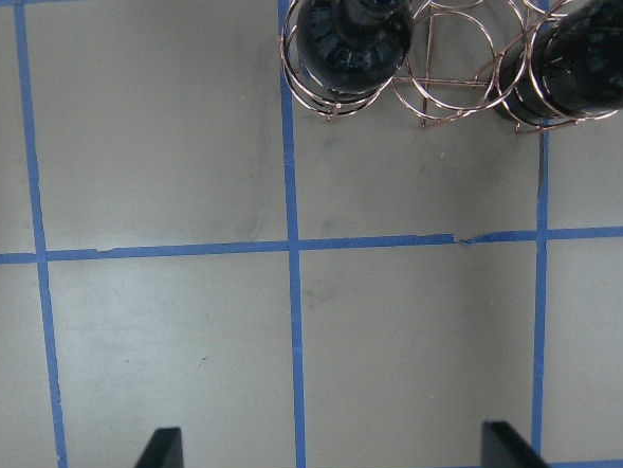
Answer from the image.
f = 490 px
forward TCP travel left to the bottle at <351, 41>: 13.2 cm
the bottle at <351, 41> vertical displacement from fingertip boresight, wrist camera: 16.7 cm up
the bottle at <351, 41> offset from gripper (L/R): 2.1 cm to the right
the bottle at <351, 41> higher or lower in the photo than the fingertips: higher
